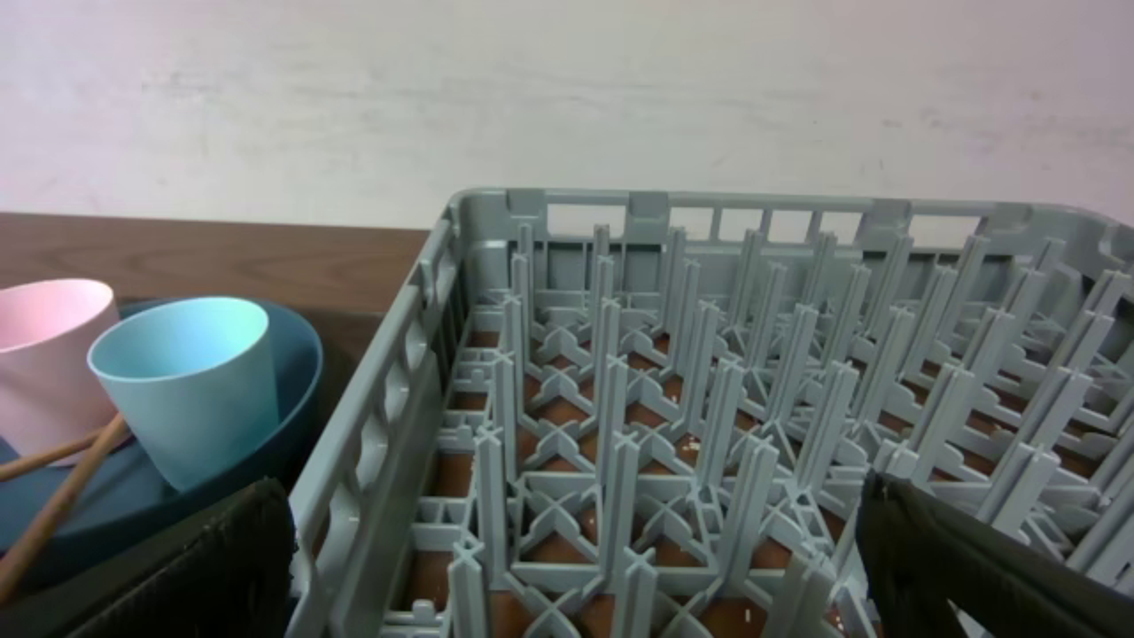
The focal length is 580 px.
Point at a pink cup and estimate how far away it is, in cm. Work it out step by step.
Location: (61, 311)
Endpoints: (59, 280), (59, 445)
Span in pixels = 445 - 280 = 165 px
Real span: about 8.9 cm
Depth = focal length * real span / span in pixels = 580 * 8.9 / 165 = 31.3 cm
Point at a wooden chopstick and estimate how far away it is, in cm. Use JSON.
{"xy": [25, 463], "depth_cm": 28.1}
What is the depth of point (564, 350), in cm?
40.7
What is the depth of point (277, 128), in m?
0.57
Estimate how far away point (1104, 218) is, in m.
0.40
